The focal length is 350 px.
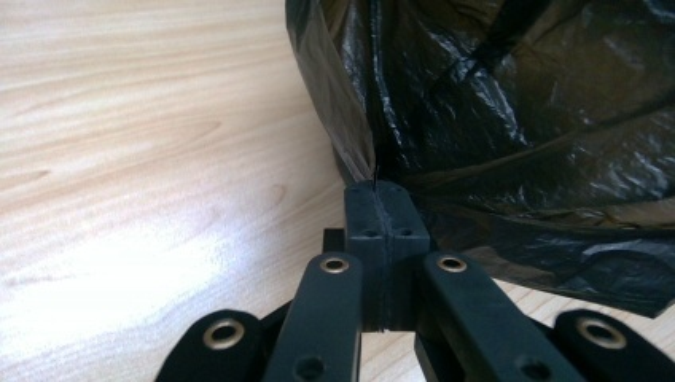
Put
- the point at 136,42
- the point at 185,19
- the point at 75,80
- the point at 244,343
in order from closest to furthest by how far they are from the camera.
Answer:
the point at 244,343
the point at 75,80
the point at 136,42
the point at 185,19

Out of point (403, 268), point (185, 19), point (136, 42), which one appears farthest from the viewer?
point (185, 19)

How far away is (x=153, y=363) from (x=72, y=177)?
11.2 centimetres

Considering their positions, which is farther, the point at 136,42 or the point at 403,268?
the point at 136,42

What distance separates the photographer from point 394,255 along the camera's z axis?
0.080m

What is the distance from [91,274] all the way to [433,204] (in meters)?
0.165

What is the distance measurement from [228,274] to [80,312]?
0.220ft

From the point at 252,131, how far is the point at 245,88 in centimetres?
4.1

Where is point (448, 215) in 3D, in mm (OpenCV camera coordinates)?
(39, 9, 122)

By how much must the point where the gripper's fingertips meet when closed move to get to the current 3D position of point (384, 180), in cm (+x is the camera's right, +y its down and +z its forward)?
(0.6, -1.1, 0.3)

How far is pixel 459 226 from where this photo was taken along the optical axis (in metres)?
0.121

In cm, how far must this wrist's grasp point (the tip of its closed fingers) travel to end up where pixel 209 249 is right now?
11.0

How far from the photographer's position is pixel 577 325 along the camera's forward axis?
0.057 metres

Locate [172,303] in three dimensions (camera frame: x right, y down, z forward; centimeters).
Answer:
(-8.1, 5.5, 16.9)

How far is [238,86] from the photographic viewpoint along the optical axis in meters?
0.251

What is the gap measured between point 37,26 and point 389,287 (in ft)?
0.998

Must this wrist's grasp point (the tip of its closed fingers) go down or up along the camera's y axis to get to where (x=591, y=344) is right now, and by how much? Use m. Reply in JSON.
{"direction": "down", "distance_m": 0.017}

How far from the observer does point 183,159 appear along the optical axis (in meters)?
0.211

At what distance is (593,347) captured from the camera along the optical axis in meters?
0.053

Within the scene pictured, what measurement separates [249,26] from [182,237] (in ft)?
0.635

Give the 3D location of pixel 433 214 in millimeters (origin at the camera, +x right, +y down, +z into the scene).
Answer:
(34, 8, 123)

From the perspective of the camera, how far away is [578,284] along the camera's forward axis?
0.349 ft

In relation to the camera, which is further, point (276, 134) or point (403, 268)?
point (276, 134)

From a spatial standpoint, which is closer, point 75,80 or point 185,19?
point 75,80

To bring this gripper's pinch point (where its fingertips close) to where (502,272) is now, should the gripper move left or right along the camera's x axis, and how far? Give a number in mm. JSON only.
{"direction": "right", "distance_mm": 48}

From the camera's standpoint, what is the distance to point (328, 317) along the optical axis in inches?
2.28

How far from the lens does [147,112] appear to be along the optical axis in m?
0.222
